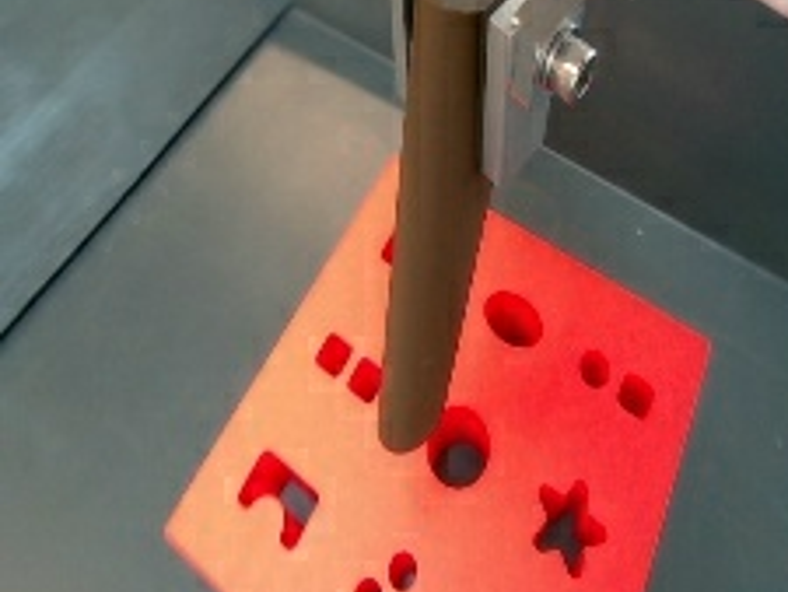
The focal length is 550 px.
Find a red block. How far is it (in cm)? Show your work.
Position in the image: (523, 534)
Edge pixels: (264, 364), (645, 587)
Size in the image = sqrt((645 - 264)**2 + (587 - 364)**2) = 441 px
True size ~ 23.0 cm
Distance from the camera = focal length * true size / size in the image = 550 * 23.0 / 441 = 28.7 cm
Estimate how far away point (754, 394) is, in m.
0.359
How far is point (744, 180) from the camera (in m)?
0.379
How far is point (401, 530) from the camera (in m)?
0.288
